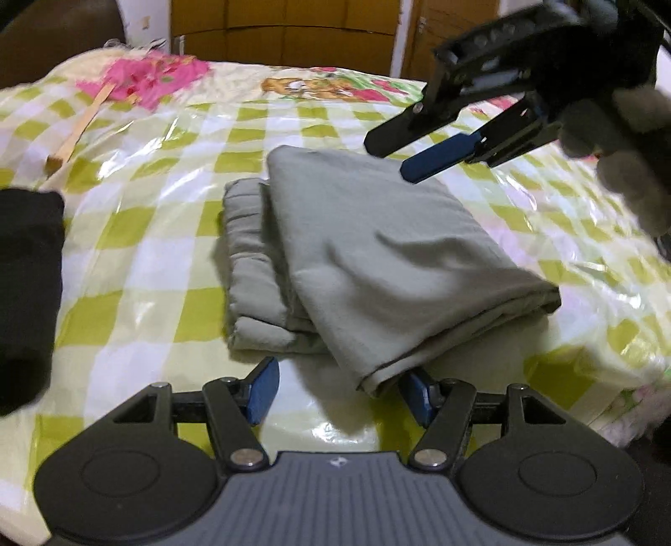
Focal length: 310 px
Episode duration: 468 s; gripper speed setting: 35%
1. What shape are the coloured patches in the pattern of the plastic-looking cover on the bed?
square
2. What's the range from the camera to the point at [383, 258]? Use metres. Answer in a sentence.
Its depth is about 0.191 metres.
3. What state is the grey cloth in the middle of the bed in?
folded
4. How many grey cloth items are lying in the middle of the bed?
one
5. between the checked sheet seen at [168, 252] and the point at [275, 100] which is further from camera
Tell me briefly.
The point at [275, 100], I'd say.
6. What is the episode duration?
468 s
